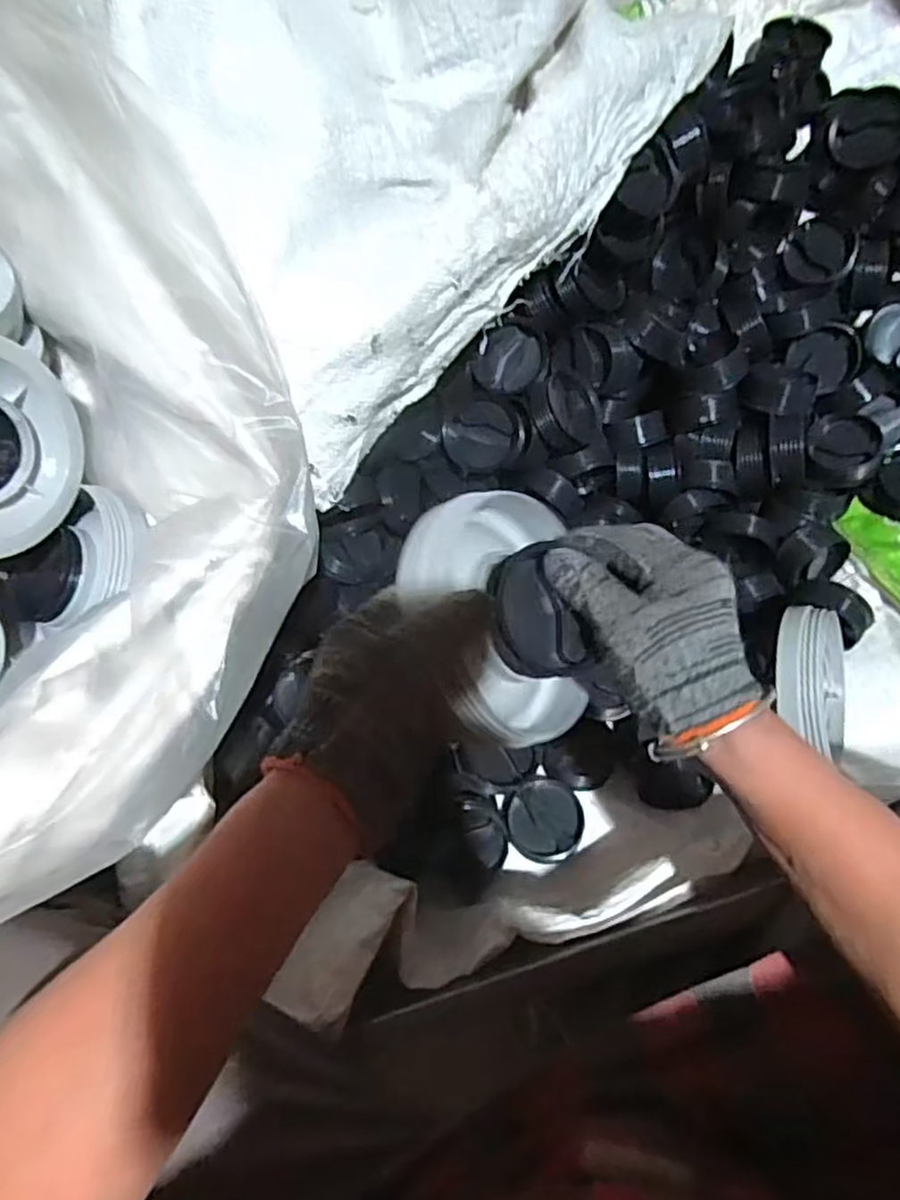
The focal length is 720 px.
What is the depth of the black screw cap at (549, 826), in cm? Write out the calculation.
Edges: (544, 777), (544, 864)
Real size ≈ 7.4 cm
Size in pixels = 864 - 777 = 87 px
Distance from the camera = focal length · real size / size in pixels = 720 · 7.4 / 87 = 61.2 cm
